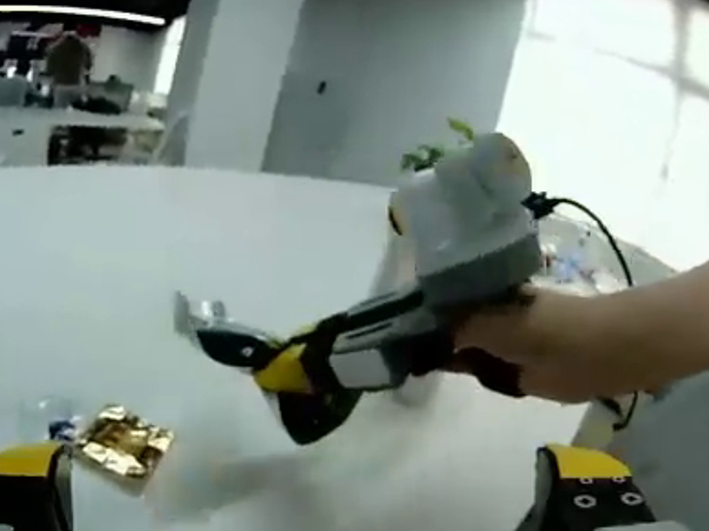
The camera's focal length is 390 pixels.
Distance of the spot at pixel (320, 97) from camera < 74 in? Nope
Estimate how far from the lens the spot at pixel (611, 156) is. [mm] About 2017 mm
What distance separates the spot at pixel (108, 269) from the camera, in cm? About 43.3 cm
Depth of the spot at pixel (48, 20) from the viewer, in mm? About 3824 mm
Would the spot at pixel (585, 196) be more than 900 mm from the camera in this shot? Yep
